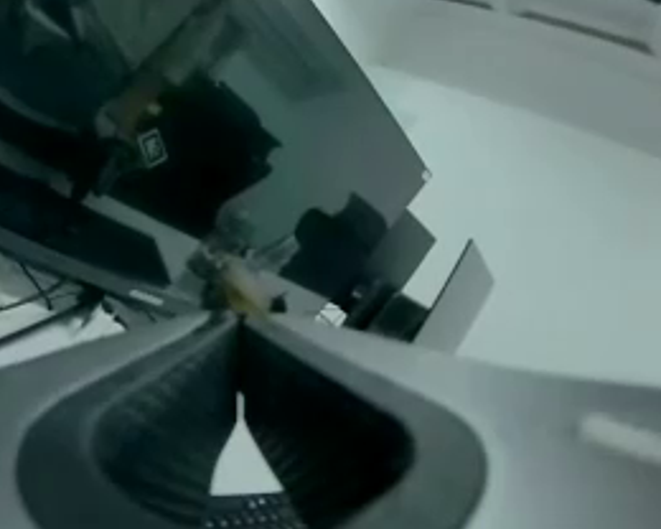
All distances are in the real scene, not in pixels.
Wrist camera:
spatial distance the spot at pixel 74,240 to the spot at pixel 540,225	279 centimeters
3D distance between the spot at pixel 517,156 and the spot at pixel 466,156	38 centimeters
range to the spot at pixel 74,240	31 centimeters
